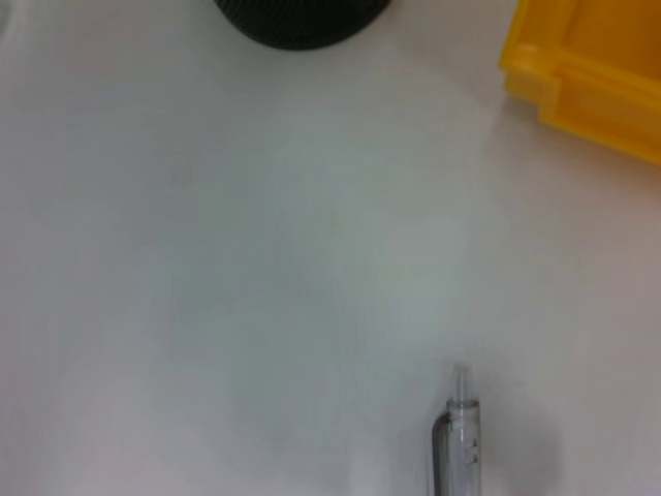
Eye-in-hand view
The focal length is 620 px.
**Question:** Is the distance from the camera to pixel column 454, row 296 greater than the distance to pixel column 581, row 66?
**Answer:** yes

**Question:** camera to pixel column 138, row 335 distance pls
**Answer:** 0.24m from the camera.

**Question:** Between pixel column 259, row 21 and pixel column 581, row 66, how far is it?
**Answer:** Estimated: 0.12m.

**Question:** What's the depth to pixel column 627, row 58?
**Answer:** Around 0.21m.

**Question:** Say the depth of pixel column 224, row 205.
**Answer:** About 0.24m from the camera.

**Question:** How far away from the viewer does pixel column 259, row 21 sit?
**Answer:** 0.23m, roughly.

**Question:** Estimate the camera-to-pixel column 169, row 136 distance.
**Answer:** The depth is 0.24m.

